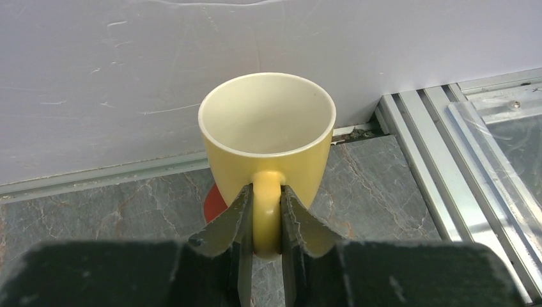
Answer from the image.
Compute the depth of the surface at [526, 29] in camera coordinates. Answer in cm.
25.3
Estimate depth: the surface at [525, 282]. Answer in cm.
21.9
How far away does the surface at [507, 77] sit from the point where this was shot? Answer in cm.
30.6
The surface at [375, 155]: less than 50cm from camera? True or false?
True.
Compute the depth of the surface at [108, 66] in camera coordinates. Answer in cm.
20.2
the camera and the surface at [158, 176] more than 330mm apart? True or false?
False.
